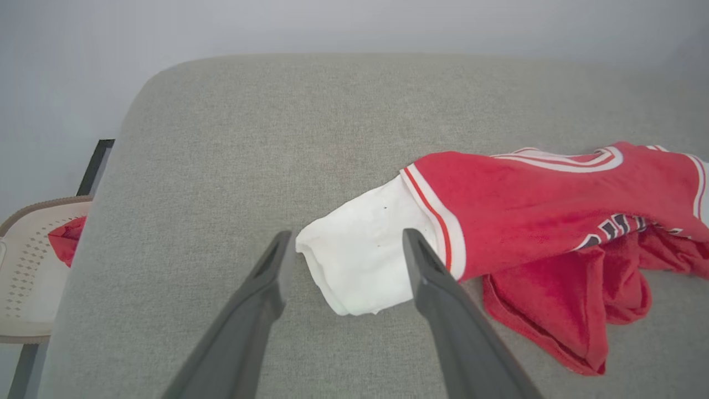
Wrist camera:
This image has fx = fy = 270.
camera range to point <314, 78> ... 13 inches
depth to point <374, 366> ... 8 inches
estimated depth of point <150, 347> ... 8 inches
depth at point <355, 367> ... 8 inches
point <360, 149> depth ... 11 inches
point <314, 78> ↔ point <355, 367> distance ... 12 inches
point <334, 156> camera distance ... 11 inches
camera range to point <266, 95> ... 13 inches
